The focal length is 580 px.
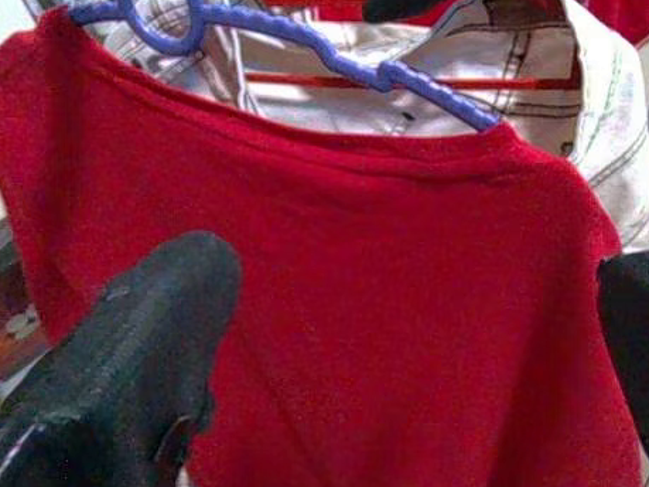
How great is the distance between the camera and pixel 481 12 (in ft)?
1.053

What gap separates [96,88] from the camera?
0.271 meters

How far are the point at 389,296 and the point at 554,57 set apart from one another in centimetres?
16.2

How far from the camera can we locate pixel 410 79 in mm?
211

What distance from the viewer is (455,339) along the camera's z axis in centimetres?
26.5

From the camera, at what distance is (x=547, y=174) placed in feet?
0.701

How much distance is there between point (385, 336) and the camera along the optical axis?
0.276 metres

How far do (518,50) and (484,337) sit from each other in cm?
16.4

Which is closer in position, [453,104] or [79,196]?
[453,104]

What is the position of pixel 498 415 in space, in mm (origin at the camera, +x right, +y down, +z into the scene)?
(87, 86, 282)

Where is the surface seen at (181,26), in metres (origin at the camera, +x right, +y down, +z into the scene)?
(-0.067, -0.102, 0.272)

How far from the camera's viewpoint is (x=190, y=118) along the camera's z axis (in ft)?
0.833

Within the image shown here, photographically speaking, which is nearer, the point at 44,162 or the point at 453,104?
the point at 453,104

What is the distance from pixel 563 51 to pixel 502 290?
5.69 inches

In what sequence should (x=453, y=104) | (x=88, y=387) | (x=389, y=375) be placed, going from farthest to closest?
(x=389, y=375) > (x=453, y=104) > (x=88, y=387)

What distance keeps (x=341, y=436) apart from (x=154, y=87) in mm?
208

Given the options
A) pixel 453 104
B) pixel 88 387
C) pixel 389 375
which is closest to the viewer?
pixel 88 387

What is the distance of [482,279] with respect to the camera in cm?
24.5

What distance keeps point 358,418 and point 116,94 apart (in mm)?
204

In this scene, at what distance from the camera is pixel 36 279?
335 millimetres

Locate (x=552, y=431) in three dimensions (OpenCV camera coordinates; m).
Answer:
(0.112, 0.092, 0.275)

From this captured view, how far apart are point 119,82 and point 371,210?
0.128 m

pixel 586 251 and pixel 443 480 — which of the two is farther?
pixel 443 480
